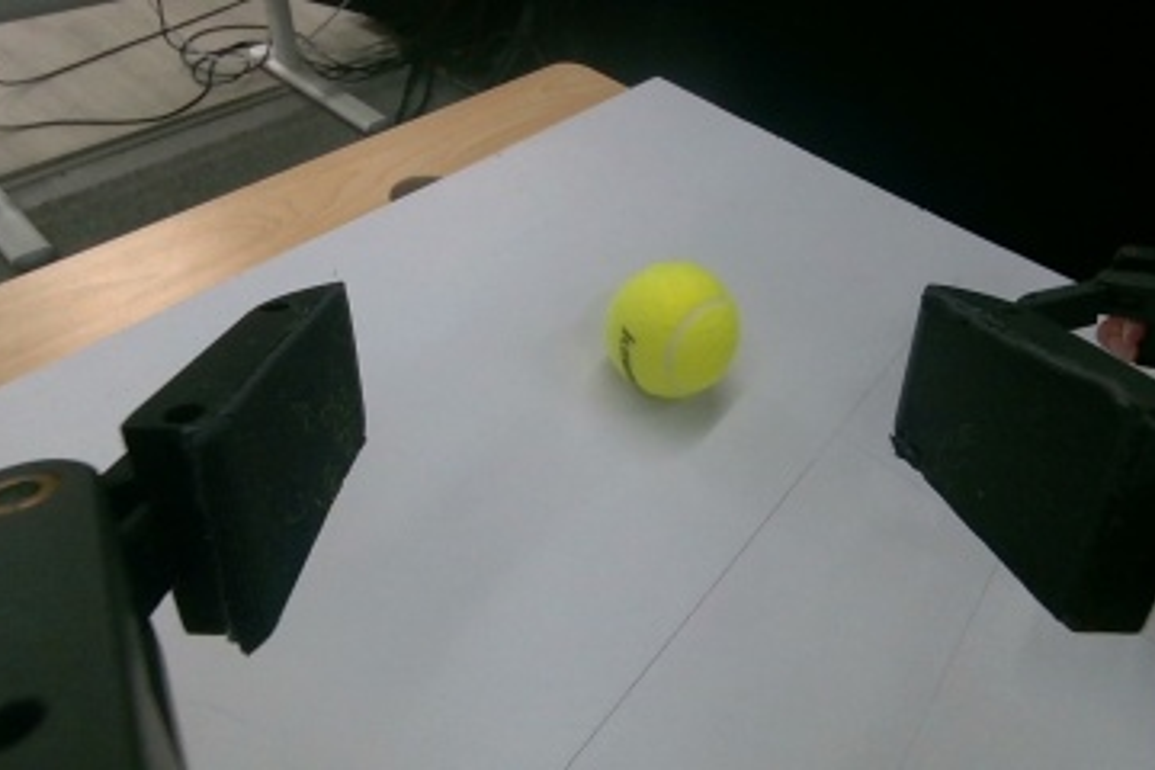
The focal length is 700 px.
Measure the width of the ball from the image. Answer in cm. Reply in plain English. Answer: Probably around 6.4 centimeters.
